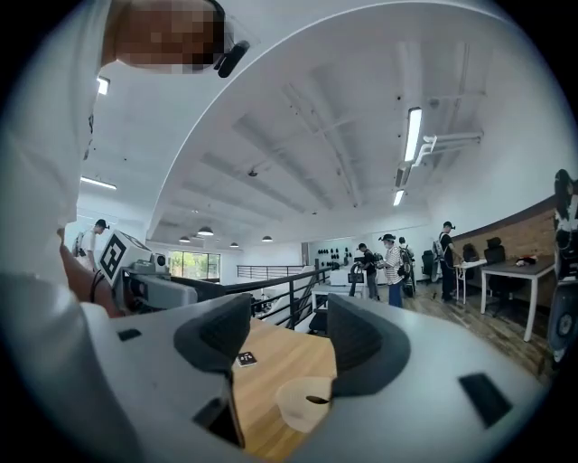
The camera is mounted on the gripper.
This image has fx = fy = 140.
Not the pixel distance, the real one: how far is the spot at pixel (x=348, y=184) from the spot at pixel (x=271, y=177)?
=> approximately 2.34 meters
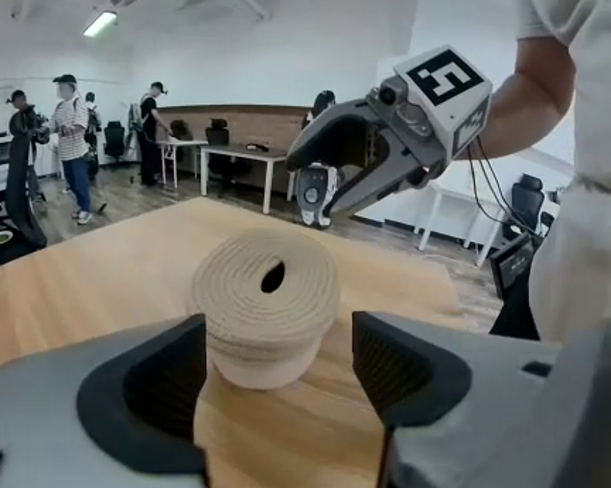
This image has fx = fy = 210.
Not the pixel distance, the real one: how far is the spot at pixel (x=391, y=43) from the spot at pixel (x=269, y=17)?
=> approximately 1.97 meters
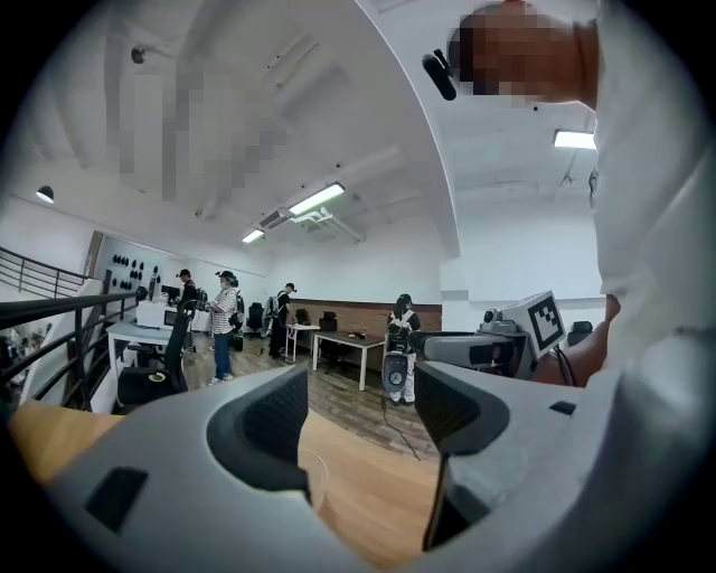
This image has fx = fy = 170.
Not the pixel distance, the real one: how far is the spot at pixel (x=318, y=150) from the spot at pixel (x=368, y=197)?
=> approximately 1.17 meters
